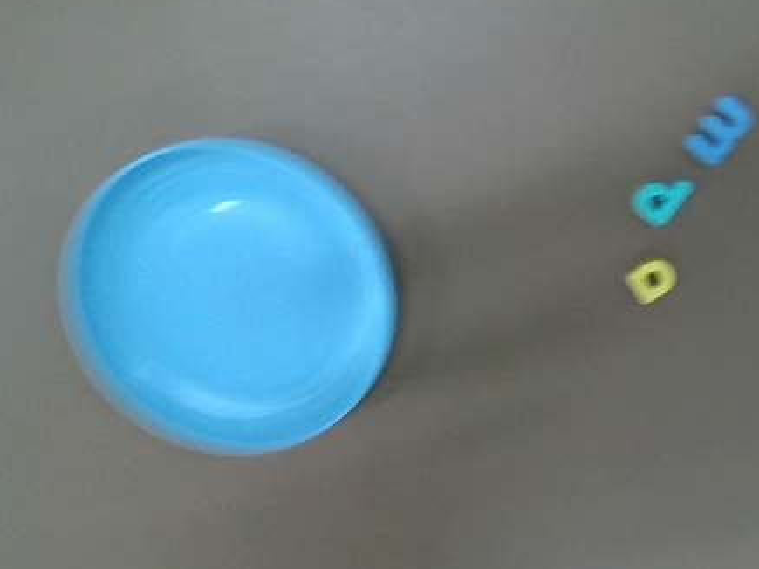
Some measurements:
Width-wise, the blue plate comes in at 197 mm.
